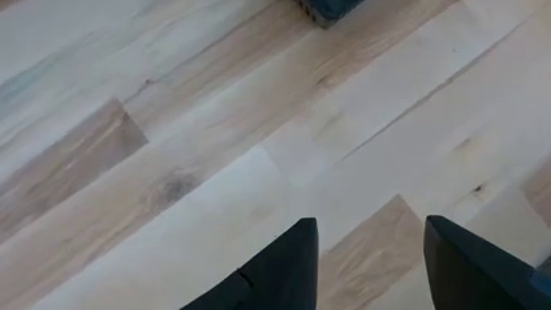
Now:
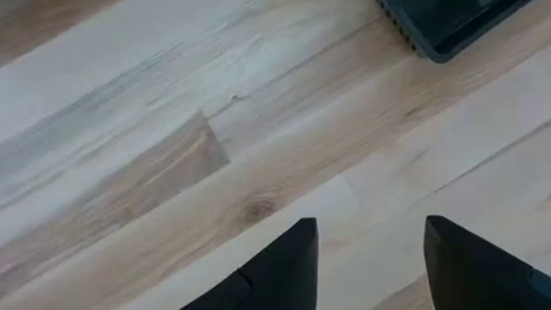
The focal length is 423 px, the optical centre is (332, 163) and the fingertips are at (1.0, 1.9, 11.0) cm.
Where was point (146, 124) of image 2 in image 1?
[58, 113]
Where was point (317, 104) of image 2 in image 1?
[231, 80]
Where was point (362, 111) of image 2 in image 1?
[275, 83]
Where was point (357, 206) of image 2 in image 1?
[278, 172]
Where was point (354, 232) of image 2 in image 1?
[279, 197]
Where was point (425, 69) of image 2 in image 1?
[330, 40]
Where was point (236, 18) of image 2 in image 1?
[146, 6]
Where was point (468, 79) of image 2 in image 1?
[372, 46]
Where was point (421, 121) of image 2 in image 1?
[332, 88]
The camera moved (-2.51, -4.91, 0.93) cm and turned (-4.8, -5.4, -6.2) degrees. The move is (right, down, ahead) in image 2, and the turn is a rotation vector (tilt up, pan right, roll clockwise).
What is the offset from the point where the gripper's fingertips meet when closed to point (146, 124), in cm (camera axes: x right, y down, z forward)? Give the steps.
Match in image 1: (58, 113)
Lens distortion: small
Corrected for the turn = (58, 113) rotated by (4.8, 5.4, 6.2) degrees = (116, 54)
Parallax in y = 54 - 124 = -70 px
Pixels from centre = 54 - 163 = -109 px
Depth = (focal length · move down - pixels from centre · move ahead) / parallax = (423 · (-4.91) - (-109) · 0.93) / (-70) = (-2076.93 - (-101.37)) / (-70) = -1975.56 / (-70) = 28.2 cm
Right of the camera = (x - centre x) · depth / focal length = (146 - 332) · 28.2 / 423 = -12.4 cm
Down from the camera = (y - centre y) · depth / focal length = (124 - 163) · 28.2 / 423 = -2.6 cm
Offset = (right, down, depth) - fingertips = (-12.4, -2.6, 28.2) - (1.0, 1.9, 11.0) = (-13.4, -4.5, 17.2) cm
Would the fingertips close on that exact spot? no
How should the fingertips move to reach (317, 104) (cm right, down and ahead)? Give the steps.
Match in image 1: (231, 80)
Lens distortion: small
Corrected for the turn = (231, 80) rotated by (4.8, 5.4, 6.2) degrees = (282, 36)
Parallax in y = 36 - 104 = -68 px
Pixels from centre = 36 - 163 = -127 px
Depth = (focal length · move down - pixels from centre · move ahead) / parallax = (423 · (-4.91) - (-127) · 0.93) / (-68) = (-2076.93 - (-118.11)) / (-68) = -1958.82 / (-68) = 28.8 cm
Right of the camera = (x - centre x) · depth / focal length = (317 - 332) · 28.8 / 423 = -1.0 cm
Down from the camera = (y - centre y) · depth / focal length = (104 - 163) · 28.8 / 423 = -4.0 cm
Offset = (right, down, depth) - fingertips = (-1.0, -4.0, 28.8) - (1.0, 1.9, 11.0) = (-2.0, -5.9, 17.8) cm
Would the fingertips close on that exact spot? no
